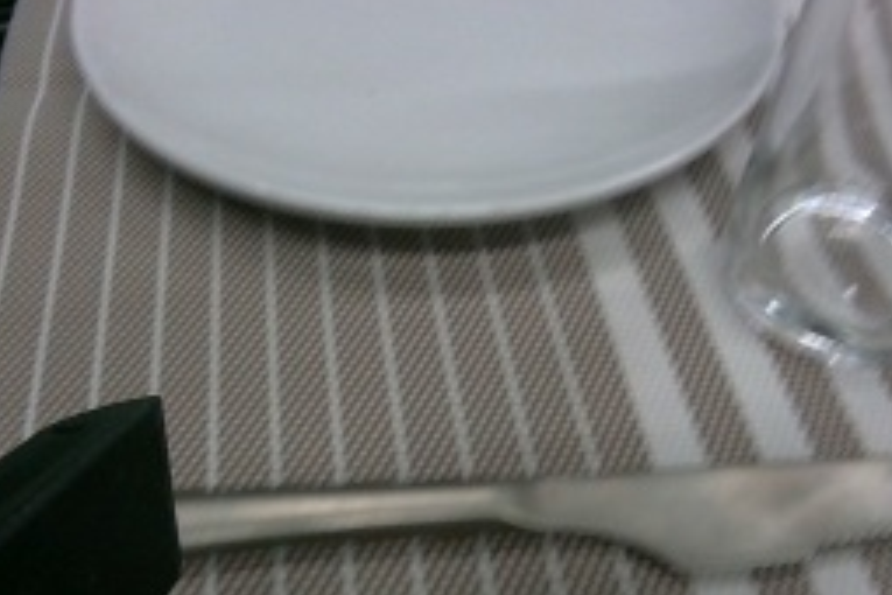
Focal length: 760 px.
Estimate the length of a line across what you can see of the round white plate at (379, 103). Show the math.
Physical span ~ 16.0 cm
Edge pixels: (103, 105), (746, 105)
Apparent span = 746 - 103 = 643 px
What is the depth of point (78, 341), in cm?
17.0
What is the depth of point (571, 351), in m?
0.170
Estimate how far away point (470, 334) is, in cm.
17.2
